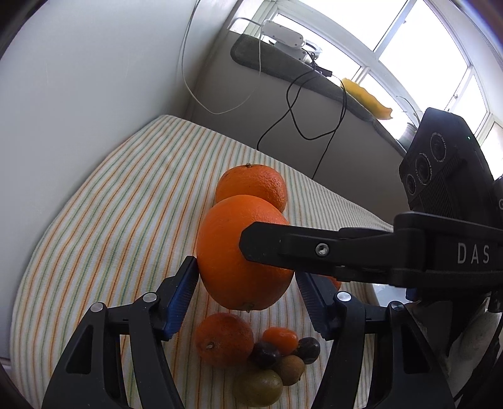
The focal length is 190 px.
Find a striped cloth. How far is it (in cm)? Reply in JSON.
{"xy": [124, 233], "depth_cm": 13.1}
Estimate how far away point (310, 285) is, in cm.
8.5
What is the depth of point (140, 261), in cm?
12.6
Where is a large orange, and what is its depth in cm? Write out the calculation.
Location: (259, 181)
Edges: (219, 180), (286, 190)
Span in the image = sqrt((286 - 219)^2 + (190 - 180)^2) = 68 px
Physical span: about 6.6 cm
Distance = focal length * physical span / span in the image = 190 * 6.6 / 68 = 18.4 cm
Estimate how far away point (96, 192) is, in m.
0.138
